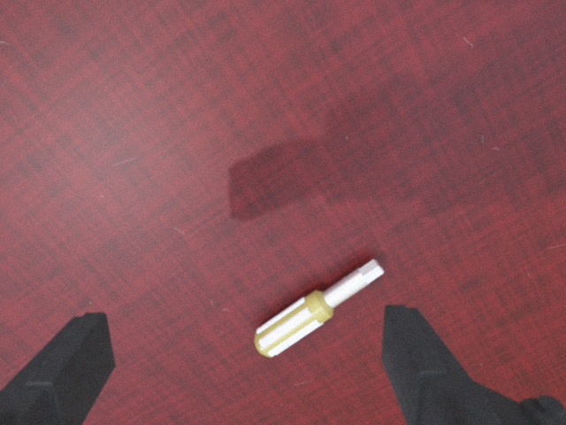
how far is it the spot at x=296, y=223 to the screwdriver at x=311, y=312
In centimeters, please. 4.7
how far is it the spot at x=384, y=7 to the spot at x=565, y=92
In centimeters, please. 9.7
how far is it the spot at x=87, y=300 to the spot at x=5, y=334
In centimeters, please. 5.5
how far is it the spot at x=230, y=112 to the spot at x=218, y=250
In centimeters, please. 7.2
Which sits in front relative to the camera, the spot at x=230, y=112 or the spot at x=87, y=300? spot at x=230, y=112
Depth estimate for the spot at x=565, y=92, please. In centimeters, please. 18.4
What's farther from the viewpoint: the spot at x=5, y=334 or the spot at x=384, y=7? spot at x=5, y=334
Tell me if the screwdriver at x=311, y=312 is beyond 10 cm from the camera. Write 1 for yes and 0 for no. 1
